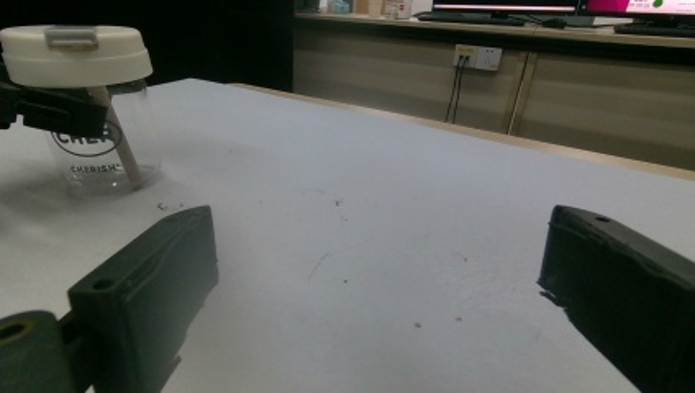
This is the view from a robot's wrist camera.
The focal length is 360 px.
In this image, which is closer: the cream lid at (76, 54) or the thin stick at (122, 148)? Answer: cream lid
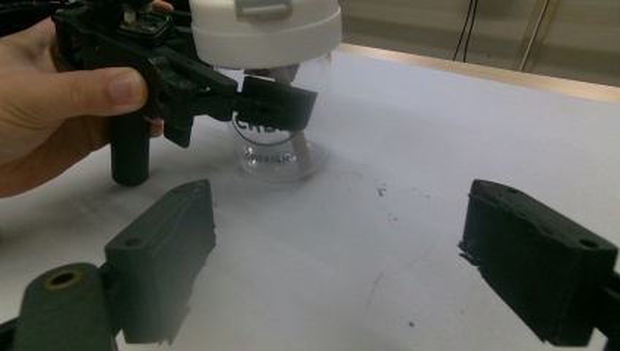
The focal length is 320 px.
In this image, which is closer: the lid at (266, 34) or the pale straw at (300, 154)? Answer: lid
